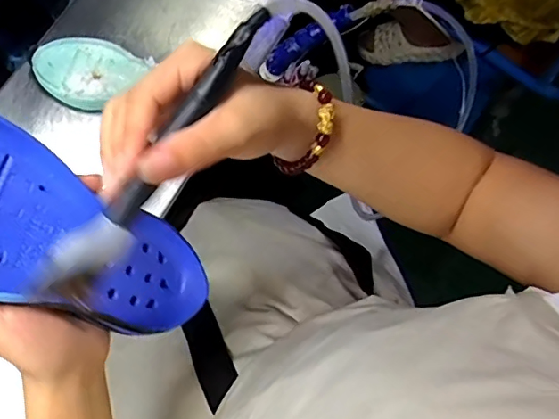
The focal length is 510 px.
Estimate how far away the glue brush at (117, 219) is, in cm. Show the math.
Opposite edges: (271, 16), (37, 294)
Physical size across the line of sight ~ 17.3 cm
Size in pixels = sqrt((271 - 37)**2 + (294 - 16)**2) = 363 px
Depth = focal length * physical size / size in pixels = 510 * 17.3 / 363 = 24.3 cm
